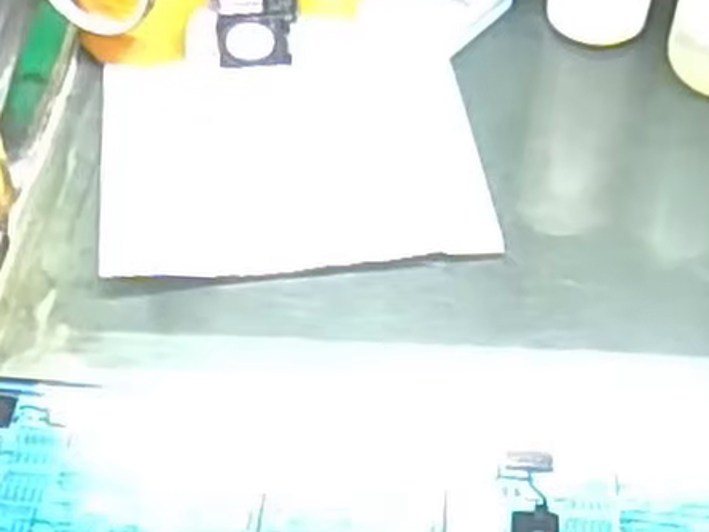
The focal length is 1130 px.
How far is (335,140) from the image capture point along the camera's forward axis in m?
0.675

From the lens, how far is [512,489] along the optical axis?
50.9 cm

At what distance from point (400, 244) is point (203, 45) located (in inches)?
7.55

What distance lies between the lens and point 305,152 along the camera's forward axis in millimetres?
671

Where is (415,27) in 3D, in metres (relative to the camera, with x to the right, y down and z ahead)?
(0.039, -0.150, 0.722)

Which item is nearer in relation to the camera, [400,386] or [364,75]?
[400,386]

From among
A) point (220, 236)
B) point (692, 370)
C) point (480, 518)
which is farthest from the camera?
point (220, 236)

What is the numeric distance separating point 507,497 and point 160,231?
24.3 cm

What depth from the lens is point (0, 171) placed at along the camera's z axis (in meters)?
0.607

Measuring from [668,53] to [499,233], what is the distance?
0.183 metres

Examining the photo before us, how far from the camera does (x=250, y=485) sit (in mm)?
511

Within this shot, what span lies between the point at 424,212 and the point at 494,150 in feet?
0.218

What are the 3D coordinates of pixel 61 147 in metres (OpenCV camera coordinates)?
(-0.170, -0.069, 0.673)

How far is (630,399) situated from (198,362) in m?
0.212

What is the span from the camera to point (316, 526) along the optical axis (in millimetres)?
498

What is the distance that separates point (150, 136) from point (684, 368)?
0.331 metres

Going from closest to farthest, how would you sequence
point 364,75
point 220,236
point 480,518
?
point 480,518, point 220,236, point 364,75

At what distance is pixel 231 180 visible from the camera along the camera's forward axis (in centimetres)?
65.4

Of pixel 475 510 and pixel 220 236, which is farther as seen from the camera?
pixel 220 236

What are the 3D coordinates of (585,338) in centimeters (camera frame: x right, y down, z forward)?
(11.8, 3.7, 57.1)

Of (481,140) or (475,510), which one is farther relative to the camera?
(481,140)

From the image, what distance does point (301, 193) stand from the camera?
64.8cm

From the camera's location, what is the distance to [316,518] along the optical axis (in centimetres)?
50.0
